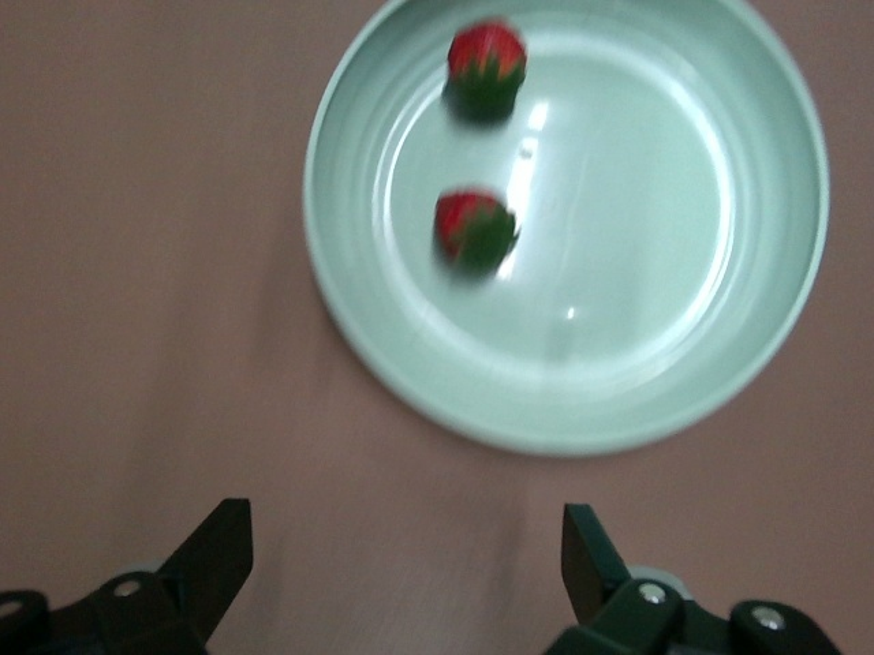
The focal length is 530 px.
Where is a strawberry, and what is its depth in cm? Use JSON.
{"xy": [474, 228], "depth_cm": 19.4}
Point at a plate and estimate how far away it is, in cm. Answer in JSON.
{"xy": [657, 163], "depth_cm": 22.0}
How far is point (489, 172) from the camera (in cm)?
22.0
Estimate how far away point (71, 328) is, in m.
0.224
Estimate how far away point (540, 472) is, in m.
0.217
